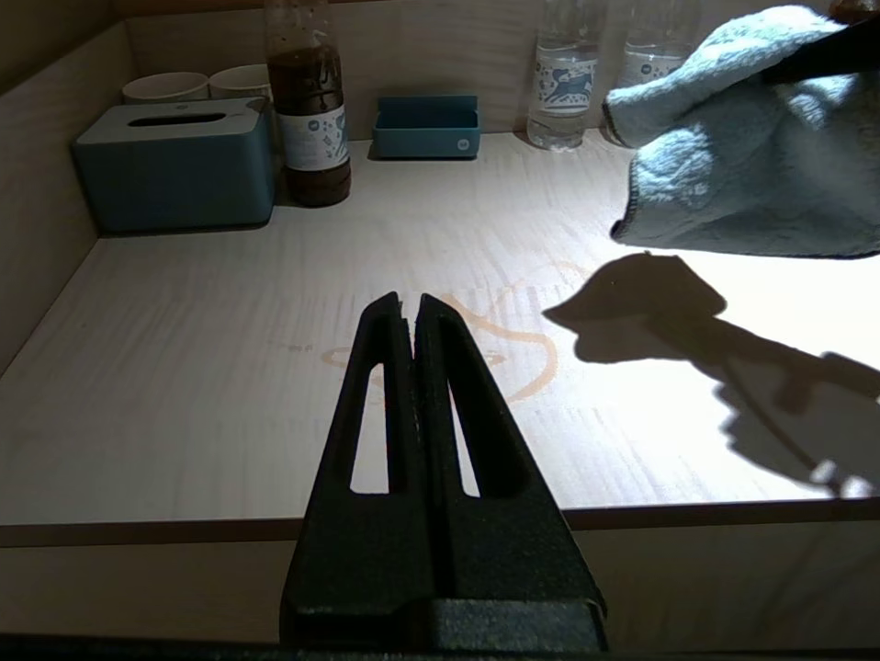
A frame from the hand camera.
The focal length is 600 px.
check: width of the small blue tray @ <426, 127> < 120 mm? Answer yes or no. Yes
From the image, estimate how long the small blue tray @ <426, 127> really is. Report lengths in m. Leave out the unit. 0.120
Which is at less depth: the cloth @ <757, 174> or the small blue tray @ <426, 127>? cloth
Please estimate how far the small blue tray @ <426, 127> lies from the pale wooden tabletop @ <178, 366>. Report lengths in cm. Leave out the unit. 41.5
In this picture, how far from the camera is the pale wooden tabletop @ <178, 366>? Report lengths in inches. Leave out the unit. 16.3
